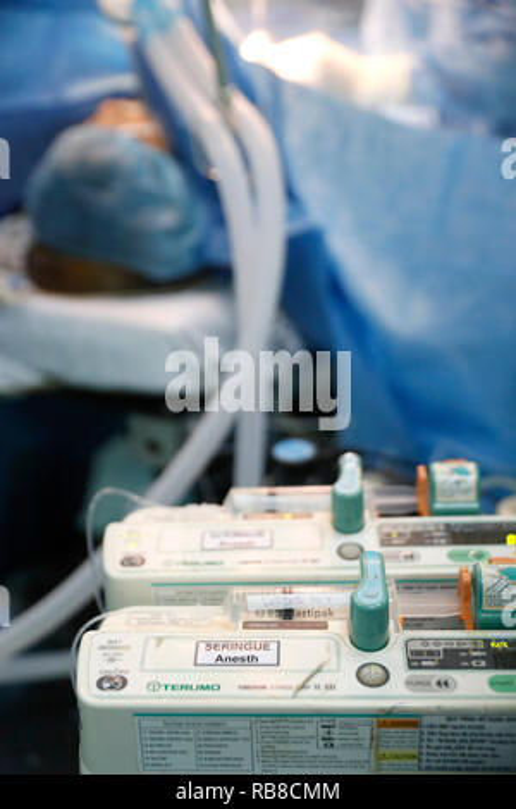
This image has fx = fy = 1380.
Length of the terumo logo seen at (x=179, y=687)?
=> Around 1.6 inches.
Distance from camera: which is greater, the blue surgical cap or the syringe in pump seen at (x=324, y=605)?
=> The blue surgical cap.
